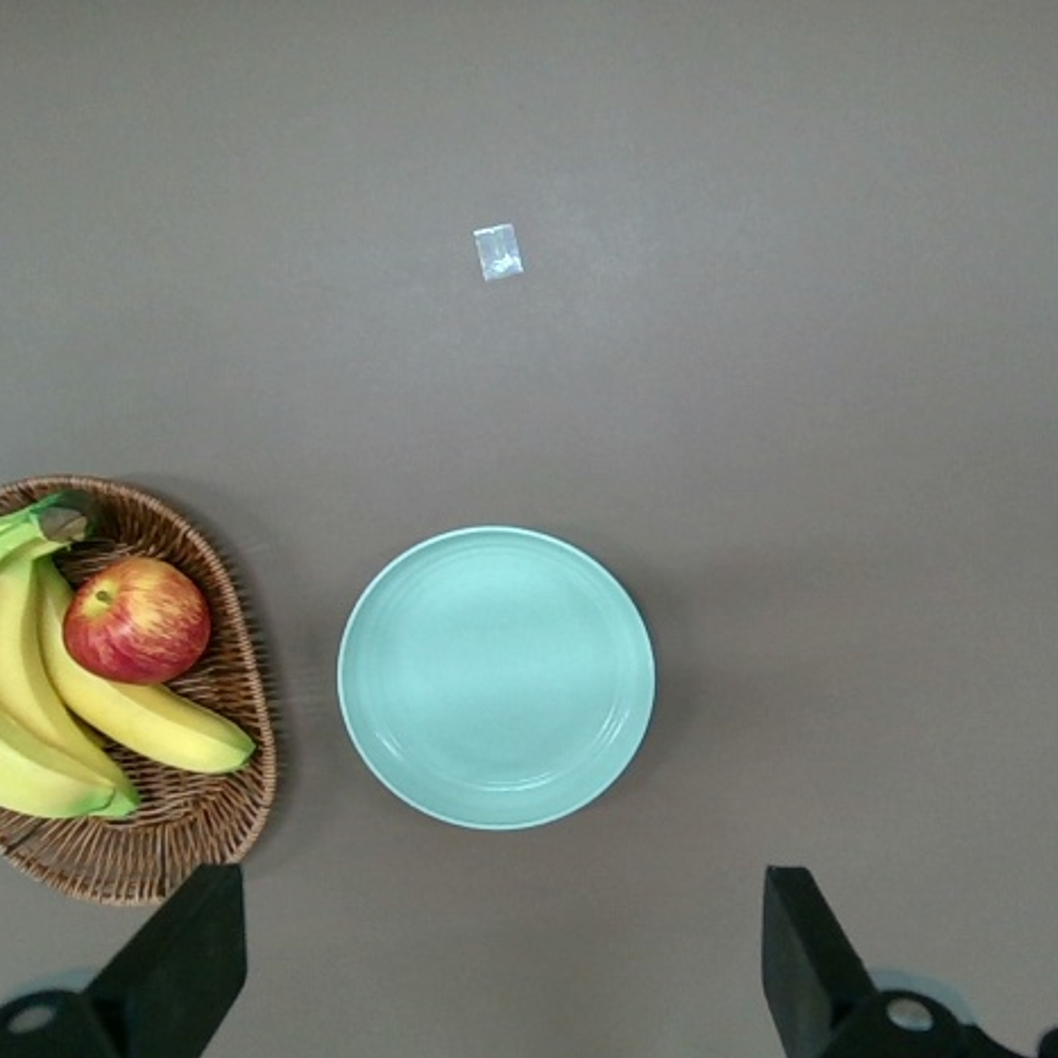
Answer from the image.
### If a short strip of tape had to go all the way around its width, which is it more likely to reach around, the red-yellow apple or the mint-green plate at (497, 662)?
the red-yellow apple

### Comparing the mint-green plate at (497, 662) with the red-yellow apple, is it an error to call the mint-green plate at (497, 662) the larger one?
no

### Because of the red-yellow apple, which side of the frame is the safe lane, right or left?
right

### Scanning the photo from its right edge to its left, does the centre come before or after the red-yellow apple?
before

